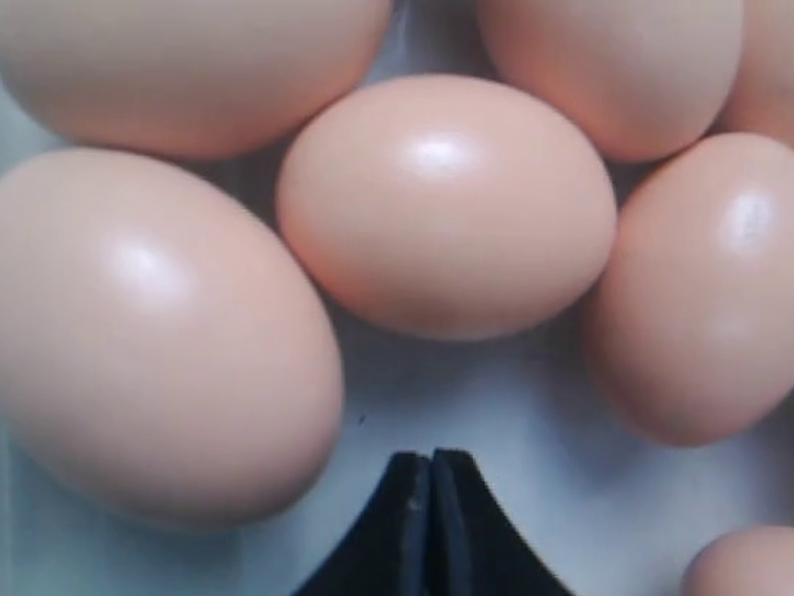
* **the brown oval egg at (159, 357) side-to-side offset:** left: 0.032 m
